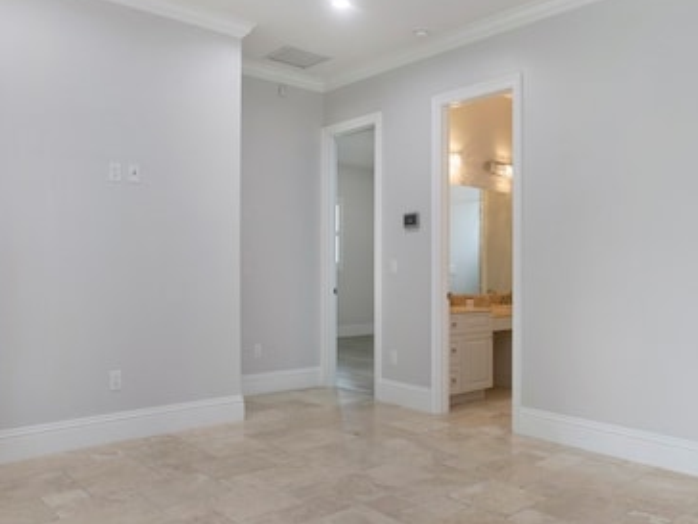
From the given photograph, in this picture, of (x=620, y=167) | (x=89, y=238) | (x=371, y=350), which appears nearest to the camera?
(x=620, y=167)

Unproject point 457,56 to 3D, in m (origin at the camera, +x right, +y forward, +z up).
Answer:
(0.89, 4.67, 1.66)

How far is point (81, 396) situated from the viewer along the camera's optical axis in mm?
4163

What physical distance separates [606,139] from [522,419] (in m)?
2.04

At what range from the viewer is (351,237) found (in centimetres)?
1066

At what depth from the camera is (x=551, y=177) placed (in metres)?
3.96

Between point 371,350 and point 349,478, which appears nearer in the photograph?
point 349,478

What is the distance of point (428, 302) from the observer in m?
4.90

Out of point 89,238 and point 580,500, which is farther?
point 89,238

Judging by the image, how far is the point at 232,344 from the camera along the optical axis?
15.6 ft

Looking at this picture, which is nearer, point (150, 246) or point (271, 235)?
point (150, 246)

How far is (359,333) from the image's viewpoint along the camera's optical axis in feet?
35.1

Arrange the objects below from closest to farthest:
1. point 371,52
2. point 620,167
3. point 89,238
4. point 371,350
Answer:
point 620,167 < point 89,238 < point 371,52 < point 371,350

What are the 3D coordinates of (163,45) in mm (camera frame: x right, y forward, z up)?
(-1308, 4460, 1566)

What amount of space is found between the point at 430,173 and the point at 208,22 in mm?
2045

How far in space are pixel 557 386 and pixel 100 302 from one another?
10.4 feet

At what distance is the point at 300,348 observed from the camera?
5.92 metres

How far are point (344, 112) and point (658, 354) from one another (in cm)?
372

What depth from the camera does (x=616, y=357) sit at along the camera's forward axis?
355 centimetres

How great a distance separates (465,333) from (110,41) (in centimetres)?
346

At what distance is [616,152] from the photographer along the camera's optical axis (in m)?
3.57

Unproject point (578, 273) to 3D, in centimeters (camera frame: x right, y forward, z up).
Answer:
(155, 379, -8)

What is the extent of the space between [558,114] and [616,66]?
1.59 feet
